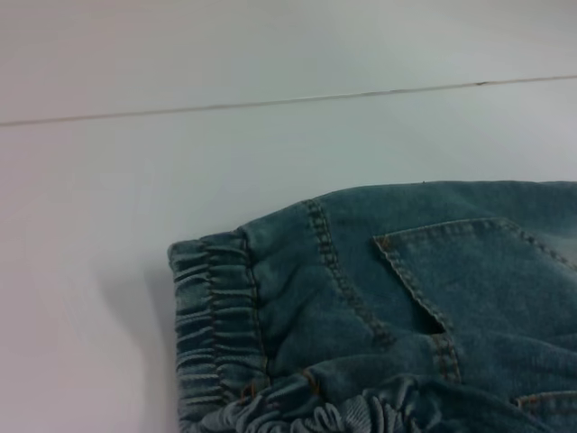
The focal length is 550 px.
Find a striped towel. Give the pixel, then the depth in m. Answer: no striped towel in this image
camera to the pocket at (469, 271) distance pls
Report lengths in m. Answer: 0.332m
